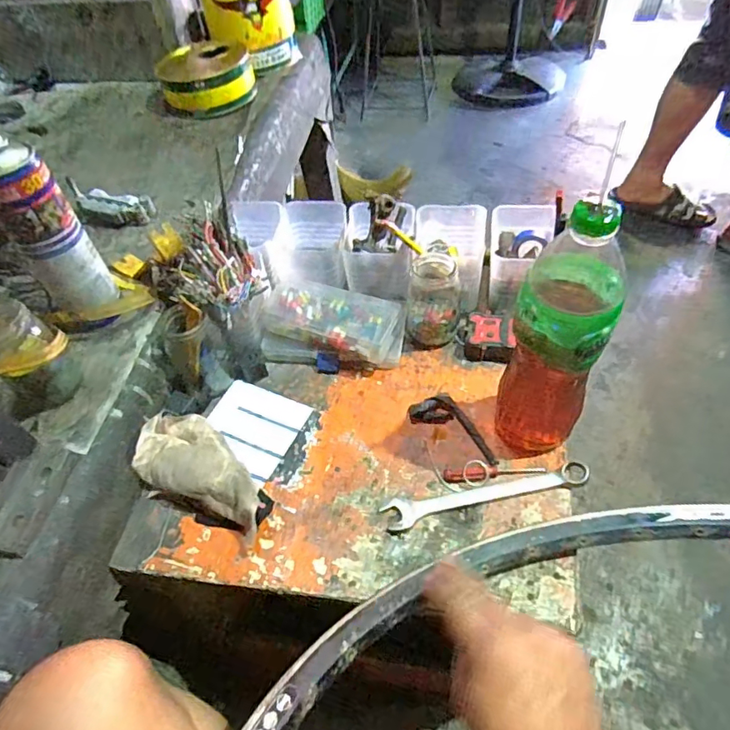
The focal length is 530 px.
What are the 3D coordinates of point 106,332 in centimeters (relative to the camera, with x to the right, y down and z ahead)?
(-29.9, -3.7, 60.9)

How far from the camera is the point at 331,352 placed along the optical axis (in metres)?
0.633

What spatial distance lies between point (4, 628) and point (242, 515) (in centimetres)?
20.0

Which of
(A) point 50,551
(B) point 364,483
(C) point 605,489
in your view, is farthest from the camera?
(C) point 605,489

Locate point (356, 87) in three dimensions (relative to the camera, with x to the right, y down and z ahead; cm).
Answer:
(-3.4, -107.7, 204.7)

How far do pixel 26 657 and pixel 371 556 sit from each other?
293 millimetres

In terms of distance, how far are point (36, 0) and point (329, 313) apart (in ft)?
2.853

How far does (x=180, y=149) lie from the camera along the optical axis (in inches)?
34.40

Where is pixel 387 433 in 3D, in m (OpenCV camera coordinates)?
(0.024, 0.075, 0.574)

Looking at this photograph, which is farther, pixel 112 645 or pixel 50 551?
pixel 50 551

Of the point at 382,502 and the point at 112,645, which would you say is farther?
the point at 382,502

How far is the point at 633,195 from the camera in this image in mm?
1463

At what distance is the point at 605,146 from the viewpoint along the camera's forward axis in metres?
1.764

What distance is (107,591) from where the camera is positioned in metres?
0.507

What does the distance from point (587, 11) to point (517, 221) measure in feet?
6.509

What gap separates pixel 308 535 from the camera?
51.3 centimetres

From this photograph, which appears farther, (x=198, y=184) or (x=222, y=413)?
(x=198, y=184)

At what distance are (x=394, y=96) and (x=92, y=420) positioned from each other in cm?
189.3

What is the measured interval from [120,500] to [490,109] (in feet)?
6.388

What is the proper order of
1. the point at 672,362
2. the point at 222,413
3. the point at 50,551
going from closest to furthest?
the point at 50,551 < the point at 222,413 < the point at 672,362

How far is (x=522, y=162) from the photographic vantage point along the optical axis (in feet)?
5.790

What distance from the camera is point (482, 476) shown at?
0.524 meters

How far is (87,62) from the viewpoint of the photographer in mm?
1024
